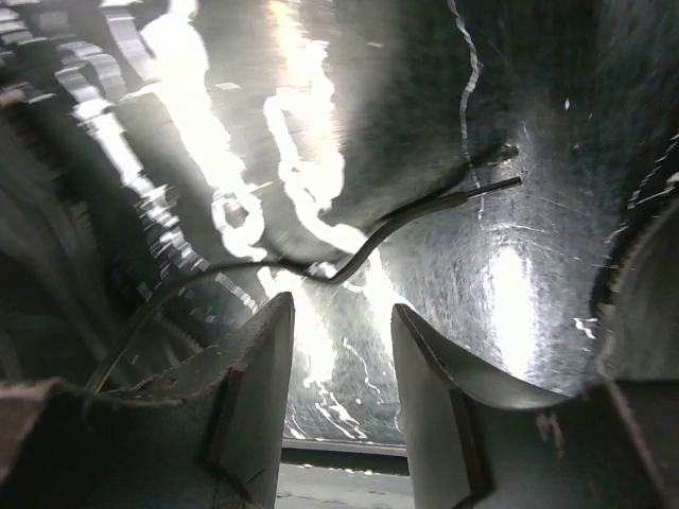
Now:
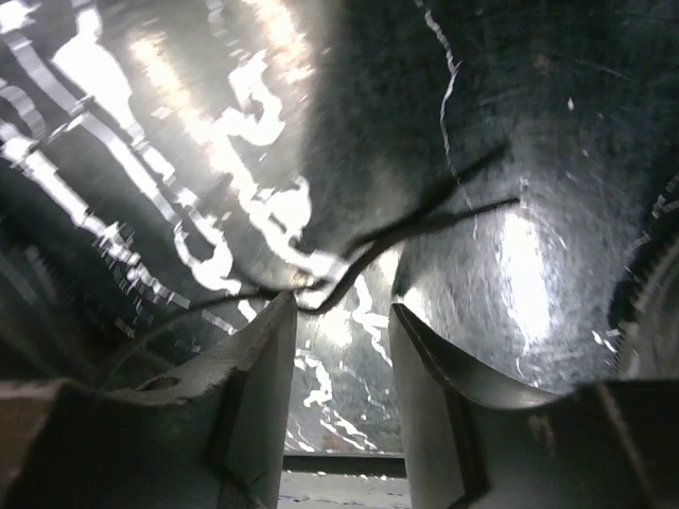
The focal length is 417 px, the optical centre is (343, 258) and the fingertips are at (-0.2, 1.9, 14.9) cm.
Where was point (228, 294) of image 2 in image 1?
[251, 261]
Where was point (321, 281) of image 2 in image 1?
[339, 253]
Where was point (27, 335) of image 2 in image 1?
[62, 284]
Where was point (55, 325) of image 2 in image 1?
[89, 279]
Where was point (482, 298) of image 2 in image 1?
[481, 279]
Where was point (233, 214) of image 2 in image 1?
[272, 184]
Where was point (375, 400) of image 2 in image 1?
[371, 382]
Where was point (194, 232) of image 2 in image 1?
[232, 199]
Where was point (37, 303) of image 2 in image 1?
[75, 257]
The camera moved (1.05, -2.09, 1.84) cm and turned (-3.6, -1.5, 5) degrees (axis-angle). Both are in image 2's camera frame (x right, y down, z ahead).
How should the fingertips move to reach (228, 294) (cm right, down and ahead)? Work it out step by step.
Same point in image 1: (251, 261)
Lens distortion: small
With the camera's turn undone = (251, 261) rotated by (3.6, 1.5, -5) degrees = (262, 242)
Parallax in y = 242 − 294 = -52 px
Pixels from centre = 242 − 258 = -16 px
Depth = (focal length × move down − pixels from centre × move ahead) / parallax = (417 × (-2.09) − (-16) × 1.84) / (-52) = (-871.53 − (-29.44)) / (-52) = -842.09 / (-52) = 16.2 cm
Right of the camera = (x − centre x) × depth / focal length = (228 − 343) × 16.2 / 417 = -4.5 cm
Down from the camera = (y − centre y) × depth / focal length = (294 − 258) × 16.2 / 417 = 1.4 cm
From the fingertips = (right, down, depth) − fingertips = (-4.5, 1.4, 16.2) − (-0.2, 1.9, 14.9) = (-4.3, -0.5, 1.3) cm
Is that point where the fingertips would close? maybe
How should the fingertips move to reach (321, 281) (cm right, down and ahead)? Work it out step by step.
Same point in image 1: (339, 253)
Lens distortion: small
With the camera's turn undone = (339, 253) rotated by (3.6, 1.5, -5) degrees = (348, 227)
Parallax in y = 227 − 281 = -54 px
Pixels from centre = 227 − 258 = -31 px
Depth = (focal length × move down − pixels from centre × move ahead) / parallax = (417 × (-2.09) − (-31) × 1.84) / (-54) = (-871.53 − (-57.04)) / (-54) = -814.49 / (-54) = 15.1 cm
Right of the camera = (x − centre x) × depth / focal length = (321 − 343) × 15.1 / 417 = -0.8 cm
Down from the camera = (y − centre y) × depth / focal length = (281 − 258) × 15.1 / 417 = 0.8 cm
From the fingertips = (right, down, depth) − fingertips = (-0.8, 0.8, 15.1) − (-0.2, 1.9, 14.9) = (-0.6, -1.1, 0.2) cm
Is that point where the fingertips would close? maybe
